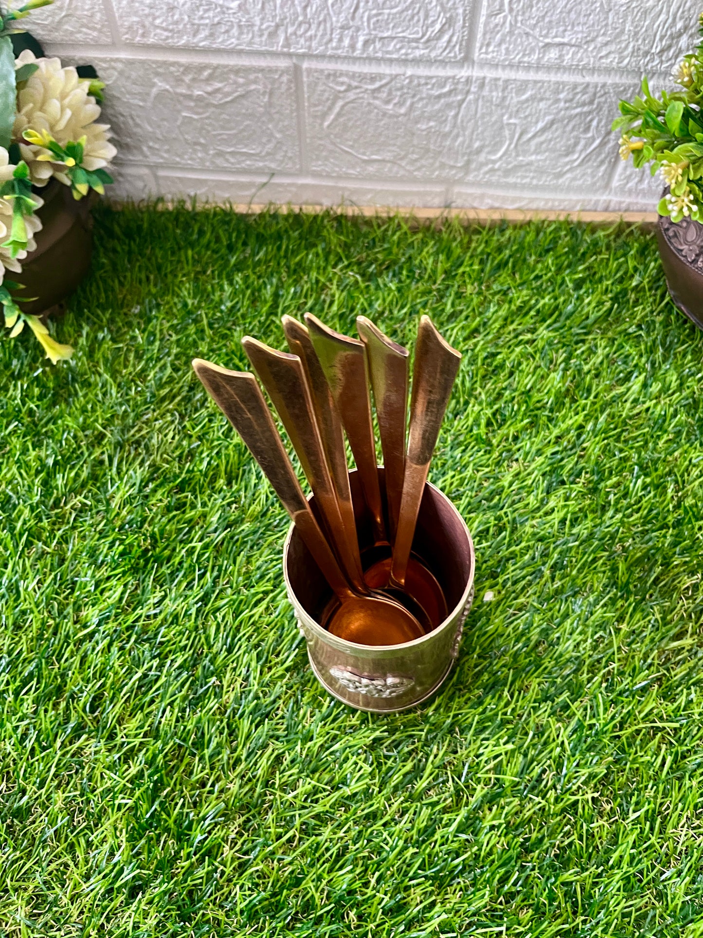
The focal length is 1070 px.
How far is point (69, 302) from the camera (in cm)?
62.3
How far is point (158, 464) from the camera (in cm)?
56.5
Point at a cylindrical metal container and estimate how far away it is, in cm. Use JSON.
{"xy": [388, 662], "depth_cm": 43.5}
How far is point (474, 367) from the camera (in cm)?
59.9
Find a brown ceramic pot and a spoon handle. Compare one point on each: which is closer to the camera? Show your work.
Brown ceramic pot: pixel (56, 250), depth: about 58.3 cm
Spoon handle: pixel (423, 431), depth: about 39.4 cm
Depths: 39.4 < 58.3
Answer: spoon handle
